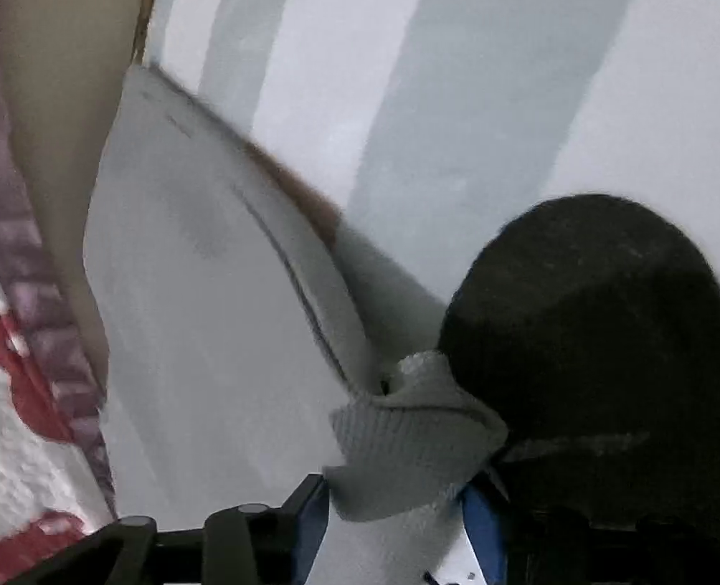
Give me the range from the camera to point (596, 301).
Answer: 11.8 centimeters
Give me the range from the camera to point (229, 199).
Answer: 19.4 centimeters
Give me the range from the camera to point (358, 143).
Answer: 17.2 centimeters
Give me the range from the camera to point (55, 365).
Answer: 42.3 centimeters
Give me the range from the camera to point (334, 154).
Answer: 18.1 centimeters
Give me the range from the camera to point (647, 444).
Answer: 11.0 centimeters
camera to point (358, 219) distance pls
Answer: 17.6 centimeters
